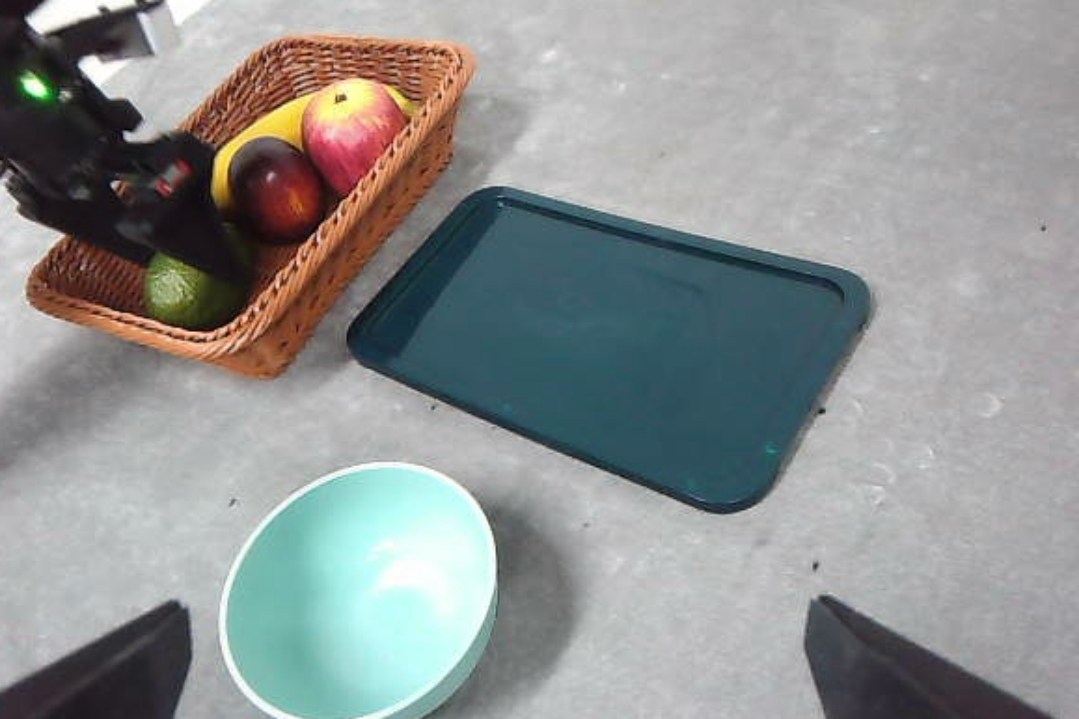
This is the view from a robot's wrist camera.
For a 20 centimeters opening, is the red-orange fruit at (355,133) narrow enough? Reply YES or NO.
YES

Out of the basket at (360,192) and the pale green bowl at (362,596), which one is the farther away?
The basket is more distant.

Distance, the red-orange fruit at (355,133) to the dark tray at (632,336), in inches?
About 8.9 inches.

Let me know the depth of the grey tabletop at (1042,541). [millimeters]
It's about 351 millimeters away.

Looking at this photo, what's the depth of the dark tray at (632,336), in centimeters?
46.5 centimeters, roughly.

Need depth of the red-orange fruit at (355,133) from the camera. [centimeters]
Around 53.6 centimeters.

